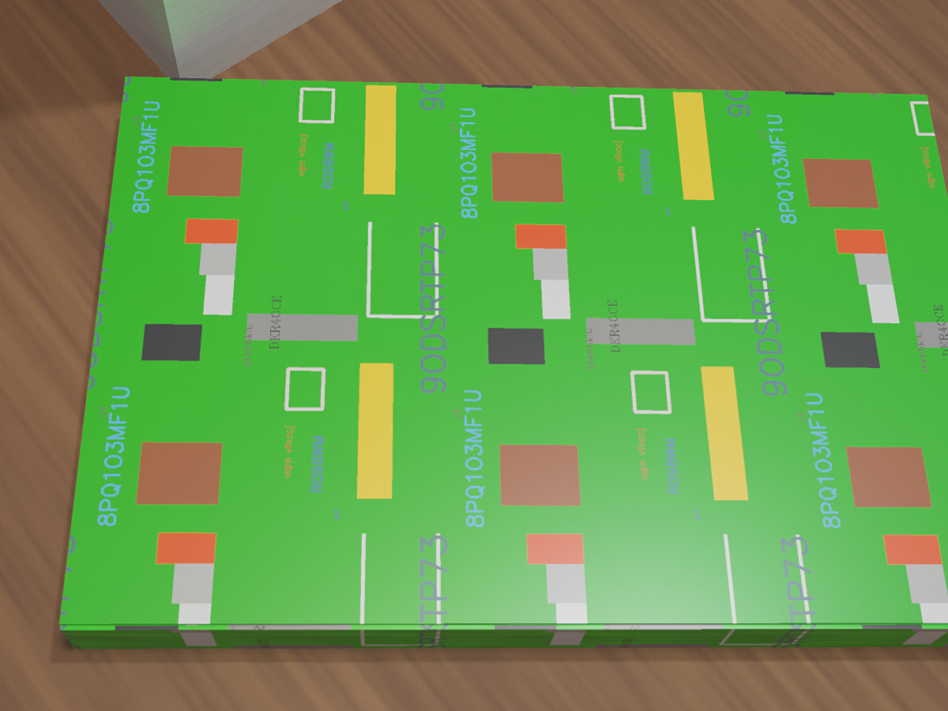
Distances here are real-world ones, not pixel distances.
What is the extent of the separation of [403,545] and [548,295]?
0.234 ft

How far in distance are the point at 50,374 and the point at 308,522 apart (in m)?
0.079

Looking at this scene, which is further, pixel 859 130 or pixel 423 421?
pixel 859 130

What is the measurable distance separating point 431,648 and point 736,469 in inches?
3.12

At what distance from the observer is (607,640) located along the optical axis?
29.9 centimetres

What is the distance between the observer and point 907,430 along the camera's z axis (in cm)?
31.5

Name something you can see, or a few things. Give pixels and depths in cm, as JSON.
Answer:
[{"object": "book", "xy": [515, 370], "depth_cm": 31.6}]

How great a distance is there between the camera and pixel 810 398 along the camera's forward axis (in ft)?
1.040

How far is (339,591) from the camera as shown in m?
0.290

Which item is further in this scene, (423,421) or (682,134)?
(682,134)

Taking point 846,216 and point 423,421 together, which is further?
point 846,216

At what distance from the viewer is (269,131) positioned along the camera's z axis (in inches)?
13.45

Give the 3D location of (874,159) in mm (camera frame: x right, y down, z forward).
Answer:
(103, -50, 349)

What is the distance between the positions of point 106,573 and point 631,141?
0.543ft

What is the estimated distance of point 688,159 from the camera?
345 mm

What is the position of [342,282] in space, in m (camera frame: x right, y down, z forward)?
(-0.031, -0.017, 0.323)

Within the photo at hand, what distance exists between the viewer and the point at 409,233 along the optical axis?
13.02 inches

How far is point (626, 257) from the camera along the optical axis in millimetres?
331
